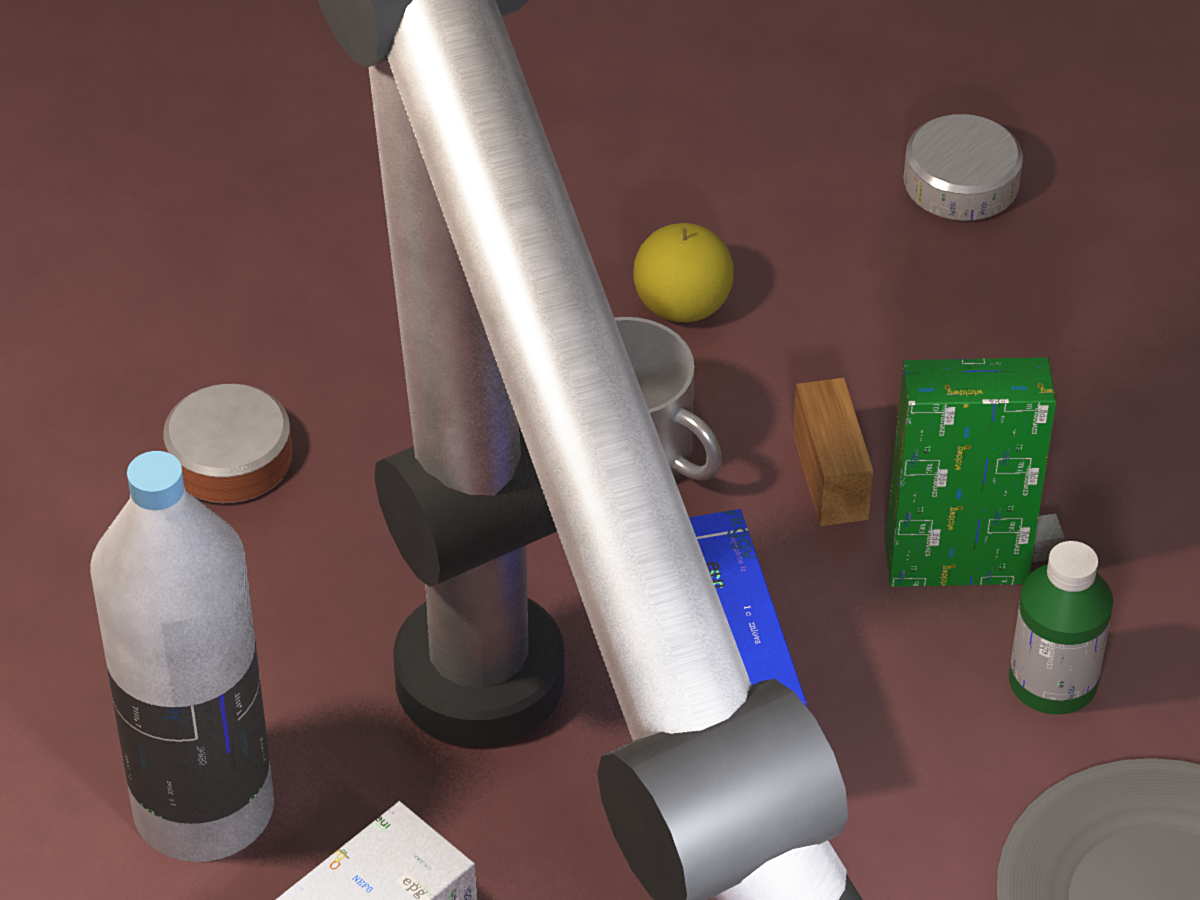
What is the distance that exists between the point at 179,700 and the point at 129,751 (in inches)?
3.16

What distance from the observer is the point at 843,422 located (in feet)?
7.230

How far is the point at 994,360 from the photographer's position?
2.066m

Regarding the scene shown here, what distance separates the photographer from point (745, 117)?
97.64 inches

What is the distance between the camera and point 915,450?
207.3 cm

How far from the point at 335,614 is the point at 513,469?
260 millimetres

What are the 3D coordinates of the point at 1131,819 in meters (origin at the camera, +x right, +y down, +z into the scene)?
(0.329, 0.229, 2.040)

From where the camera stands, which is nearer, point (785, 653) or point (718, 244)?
point (785, 653)

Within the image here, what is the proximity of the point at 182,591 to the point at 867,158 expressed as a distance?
799 mm

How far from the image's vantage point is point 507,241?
163.9cm

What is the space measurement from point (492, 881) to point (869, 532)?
1.226 ft

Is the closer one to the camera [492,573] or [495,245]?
[495,245]

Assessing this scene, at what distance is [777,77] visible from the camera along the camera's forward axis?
2511 millimetres

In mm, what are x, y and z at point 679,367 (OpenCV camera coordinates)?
(54, -56, 2226)

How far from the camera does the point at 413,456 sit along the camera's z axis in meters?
1.952

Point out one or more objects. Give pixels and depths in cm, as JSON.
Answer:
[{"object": "can", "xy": [963, 167], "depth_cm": 239.3}, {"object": "bottle", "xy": [183, 668], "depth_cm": 188.4}]

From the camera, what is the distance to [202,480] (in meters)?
2.201

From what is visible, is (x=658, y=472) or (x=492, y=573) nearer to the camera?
(x=658, y=472)
